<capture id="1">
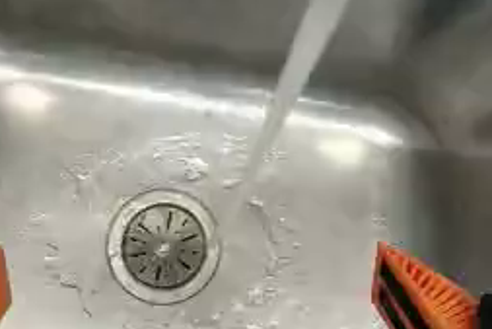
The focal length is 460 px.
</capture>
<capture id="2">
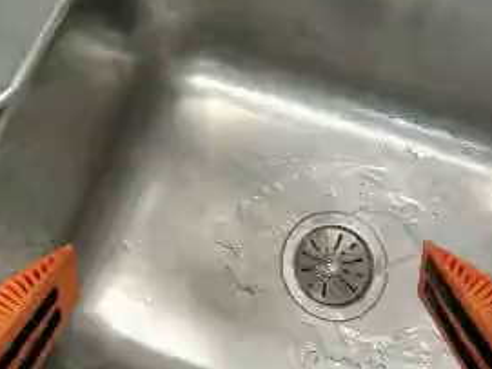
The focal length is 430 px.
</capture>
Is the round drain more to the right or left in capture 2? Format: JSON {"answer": "right"}
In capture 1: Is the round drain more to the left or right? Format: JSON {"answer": "left"}
